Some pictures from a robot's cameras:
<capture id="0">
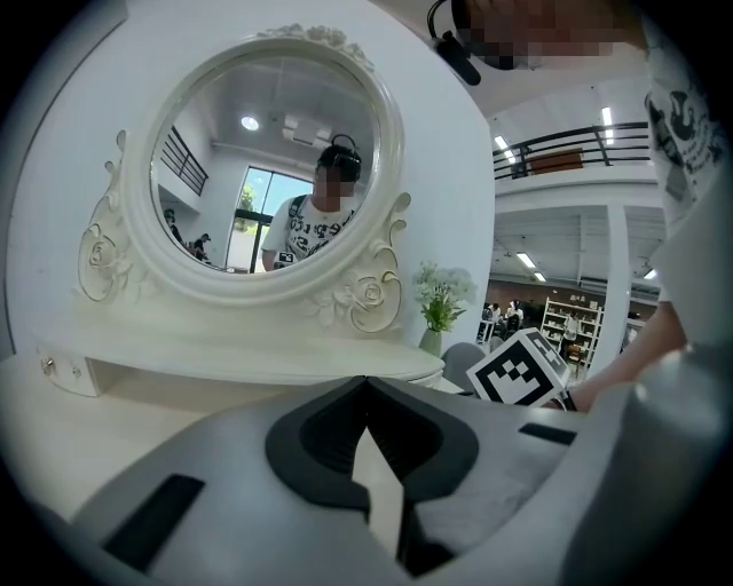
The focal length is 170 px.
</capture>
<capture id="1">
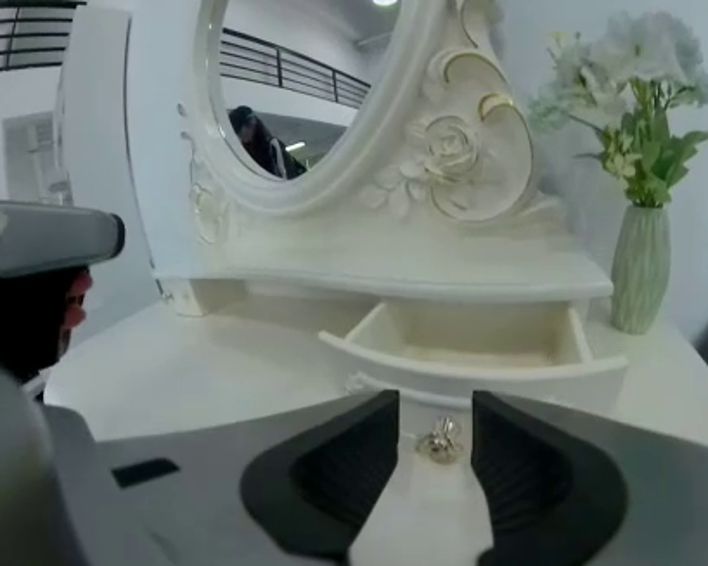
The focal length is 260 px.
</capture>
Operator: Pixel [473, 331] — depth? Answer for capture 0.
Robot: 70.8 cm
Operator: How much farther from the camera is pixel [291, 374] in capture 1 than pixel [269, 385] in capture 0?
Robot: 9.8 cm
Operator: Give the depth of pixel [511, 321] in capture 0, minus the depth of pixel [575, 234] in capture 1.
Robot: 325.4 cm
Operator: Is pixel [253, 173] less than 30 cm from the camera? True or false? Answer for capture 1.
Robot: False
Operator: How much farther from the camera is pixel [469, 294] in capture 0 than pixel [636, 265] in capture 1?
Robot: 16.7 cm
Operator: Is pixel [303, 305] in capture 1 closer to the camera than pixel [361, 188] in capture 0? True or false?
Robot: False
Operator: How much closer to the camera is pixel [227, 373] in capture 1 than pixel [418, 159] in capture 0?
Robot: 7.3 cm
